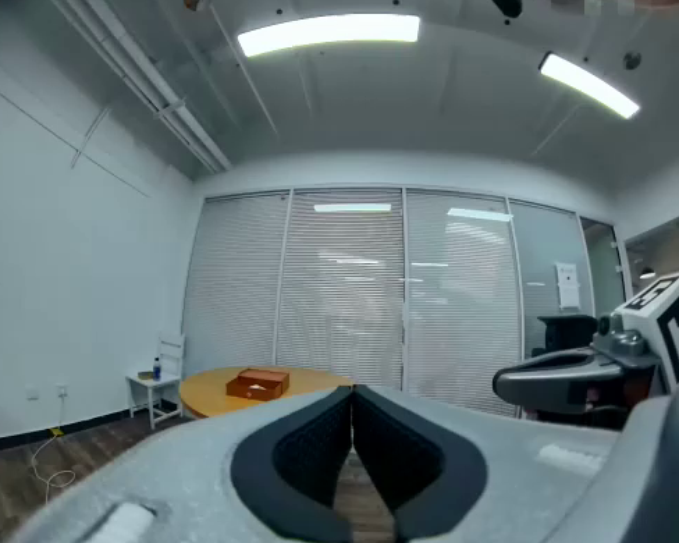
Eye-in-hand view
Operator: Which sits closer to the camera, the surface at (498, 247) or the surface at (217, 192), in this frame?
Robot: The surface at (498, 247).
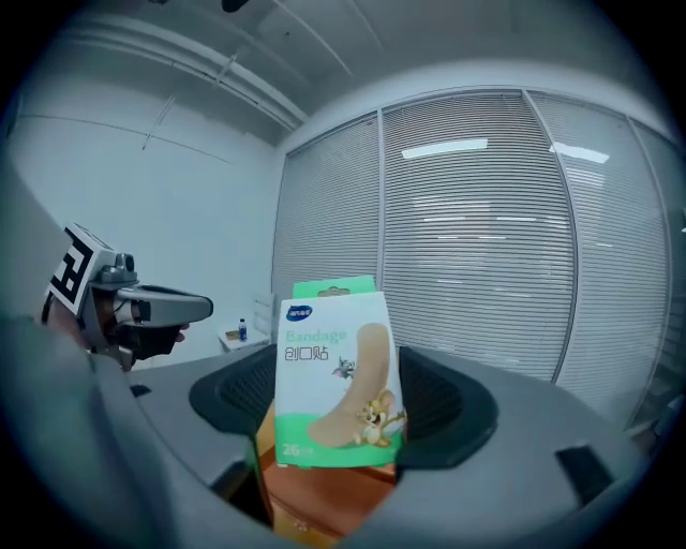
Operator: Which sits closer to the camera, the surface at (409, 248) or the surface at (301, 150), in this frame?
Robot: The surface at (409, 248).
